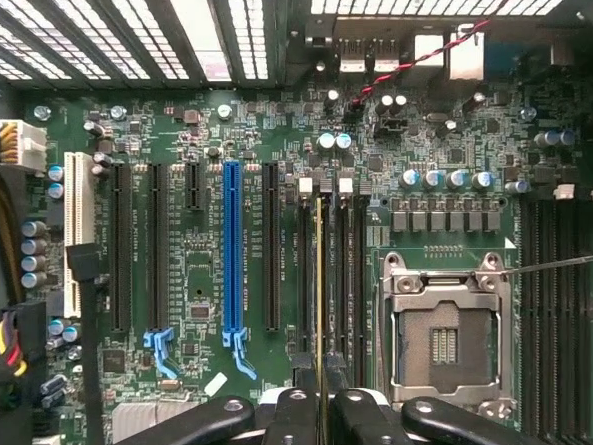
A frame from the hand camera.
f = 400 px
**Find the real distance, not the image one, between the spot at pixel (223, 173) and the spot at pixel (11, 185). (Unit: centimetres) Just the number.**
11.0

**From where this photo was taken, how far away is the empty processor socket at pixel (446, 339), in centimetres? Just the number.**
21.8

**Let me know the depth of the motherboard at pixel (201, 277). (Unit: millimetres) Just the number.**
215

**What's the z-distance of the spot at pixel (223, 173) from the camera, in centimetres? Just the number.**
20.9

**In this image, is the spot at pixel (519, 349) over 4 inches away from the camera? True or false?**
true

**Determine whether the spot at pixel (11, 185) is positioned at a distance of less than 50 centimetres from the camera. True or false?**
true

